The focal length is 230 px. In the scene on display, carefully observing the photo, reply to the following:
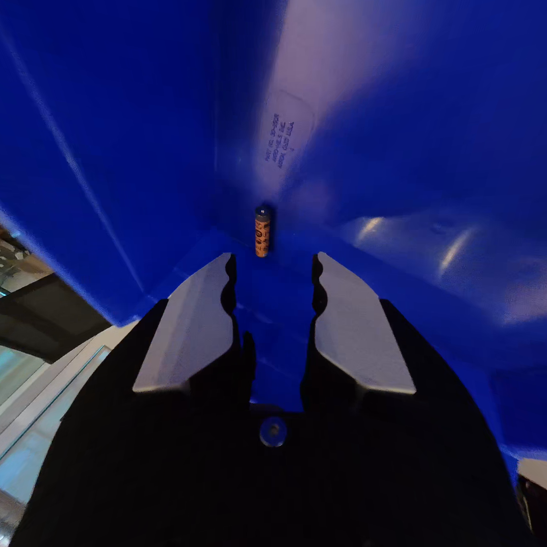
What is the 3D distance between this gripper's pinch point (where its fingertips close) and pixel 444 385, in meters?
0.102

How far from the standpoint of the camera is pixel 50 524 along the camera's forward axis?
4.0 cm

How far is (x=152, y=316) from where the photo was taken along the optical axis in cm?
8.3

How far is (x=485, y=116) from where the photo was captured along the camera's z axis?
8.1cm

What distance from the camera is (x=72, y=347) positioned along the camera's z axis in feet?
2.975

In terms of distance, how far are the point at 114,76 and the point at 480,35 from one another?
0.372 feet

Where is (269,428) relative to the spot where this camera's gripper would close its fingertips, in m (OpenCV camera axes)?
(-0.001, 0.045, -0.092)

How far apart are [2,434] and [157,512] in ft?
18.254

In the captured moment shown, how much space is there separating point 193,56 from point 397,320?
0.130 meters

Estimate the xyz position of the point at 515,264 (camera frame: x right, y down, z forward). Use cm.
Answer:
(12.0, -0.5, 11.3)

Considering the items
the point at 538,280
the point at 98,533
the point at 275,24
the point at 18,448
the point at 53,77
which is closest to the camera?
the point at 98,533

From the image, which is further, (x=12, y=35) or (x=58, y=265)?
(x=58, y=265)

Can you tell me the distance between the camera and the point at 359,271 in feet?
0.530

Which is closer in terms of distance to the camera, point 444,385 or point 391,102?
point 444,385

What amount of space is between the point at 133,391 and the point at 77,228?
2.83 inches

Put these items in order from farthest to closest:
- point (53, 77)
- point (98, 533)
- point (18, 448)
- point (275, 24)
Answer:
1. point (18, 448)
2. point (275, 24)
3. point (53, 77)
4. point (98, 533)

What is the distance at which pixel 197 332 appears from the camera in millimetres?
77

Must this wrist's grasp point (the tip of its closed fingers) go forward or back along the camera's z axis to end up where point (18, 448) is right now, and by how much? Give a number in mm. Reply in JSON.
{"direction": "forward", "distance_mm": 3208}

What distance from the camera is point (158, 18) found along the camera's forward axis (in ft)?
0.244

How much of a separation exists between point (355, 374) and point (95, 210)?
11.4 centimetres

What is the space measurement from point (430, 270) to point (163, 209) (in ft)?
0.523

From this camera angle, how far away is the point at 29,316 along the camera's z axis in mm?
661

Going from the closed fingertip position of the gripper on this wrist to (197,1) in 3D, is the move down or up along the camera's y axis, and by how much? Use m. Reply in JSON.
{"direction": "up", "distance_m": 0.087}

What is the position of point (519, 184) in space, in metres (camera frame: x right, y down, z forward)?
(0.097, -0.035, 0.091)

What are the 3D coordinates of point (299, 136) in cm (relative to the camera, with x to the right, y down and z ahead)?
(1.3, -6.7, 11.3)

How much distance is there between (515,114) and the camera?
7.8 cm
